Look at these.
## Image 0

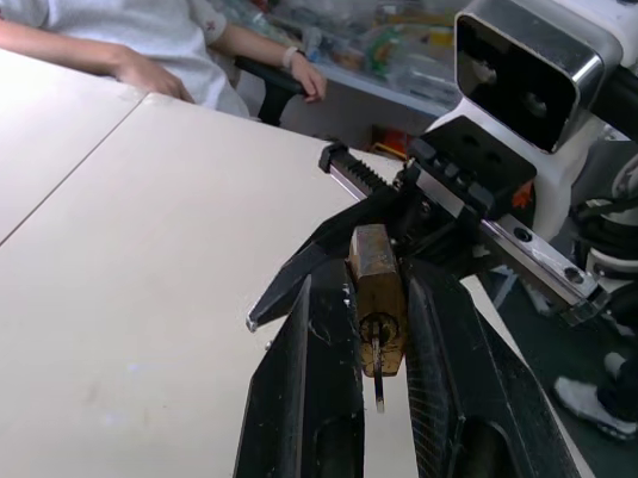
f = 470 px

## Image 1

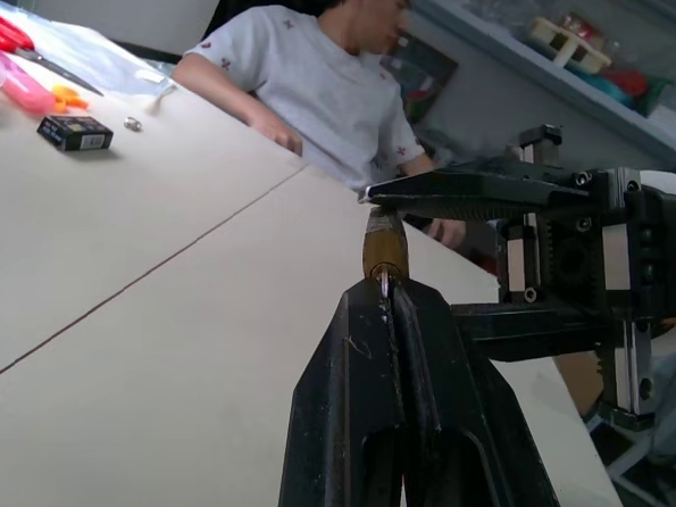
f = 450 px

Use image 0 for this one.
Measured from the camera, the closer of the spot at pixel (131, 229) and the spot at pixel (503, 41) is the spot at pixel (503, 41).
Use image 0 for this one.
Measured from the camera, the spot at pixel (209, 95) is 884 mm away.
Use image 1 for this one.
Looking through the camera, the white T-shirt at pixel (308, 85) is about 921 mm away.
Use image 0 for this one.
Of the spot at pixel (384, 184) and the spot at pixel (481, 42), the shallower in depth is the spot at pixel (481, 42).
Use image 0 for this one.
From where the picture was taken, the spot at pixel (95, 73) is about 686 mm away.
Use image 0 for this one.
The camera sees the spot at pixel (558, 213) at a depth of 176 mm.
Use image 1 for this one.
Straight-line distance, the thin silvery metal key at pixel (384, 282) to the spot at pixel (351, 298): 15 mm.
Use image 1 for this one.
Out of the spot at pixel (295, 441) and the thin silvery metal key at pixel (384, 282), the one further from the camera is the thin silvery metal key at pixel (384, 282).
